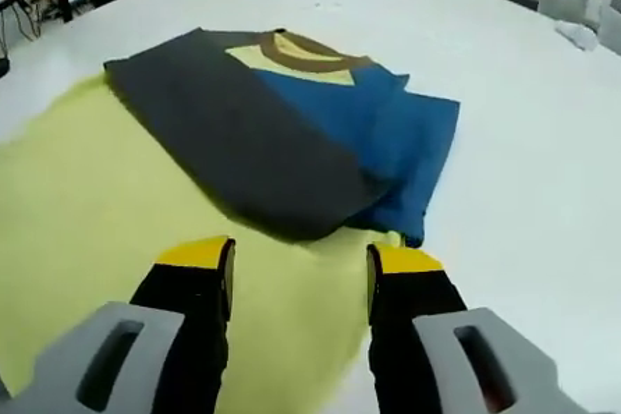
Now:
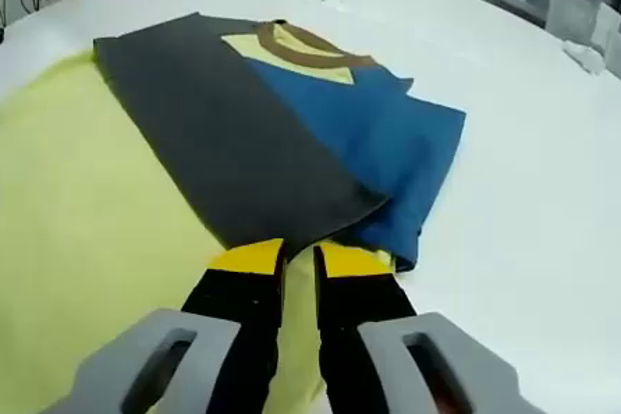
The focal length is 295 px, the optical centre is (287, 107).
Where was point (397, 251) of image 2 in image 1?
[406, 231]
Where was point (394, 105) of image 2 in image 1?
[394, 101]
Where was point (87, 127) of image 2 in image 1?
[110, 146]
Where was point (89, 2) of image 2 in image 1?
[91, 25]
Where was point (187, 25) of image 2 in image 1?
[191, 42]
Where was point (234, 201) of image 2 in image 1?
[258, 200]
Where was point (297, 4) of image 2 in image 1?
[293, 11]
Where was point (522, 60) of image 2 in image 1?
[515, 44]
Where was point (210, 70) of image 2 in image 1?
[221, 83]
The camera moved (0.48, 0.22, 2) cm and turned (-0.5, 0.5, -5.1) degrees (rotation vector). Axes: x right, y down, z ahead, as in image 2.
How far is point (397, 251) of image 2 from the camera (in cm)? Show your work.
Same point in image 1: (406, 231)
Lens distortion: too large to triangulate
Depth ≈ 12.6 cm
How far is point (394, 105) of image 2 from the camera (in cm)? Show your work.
Same point in image 1: (394, 101)
Lens distortion: small
With the camera's turn undone = (394, 101) rotated by (0.5, -0.5, 5.1) degrees = (391, 108)
Disparity in x = 391 - 394 = -3 px, too small to triangulate
Depth ≈ 22.5 cm
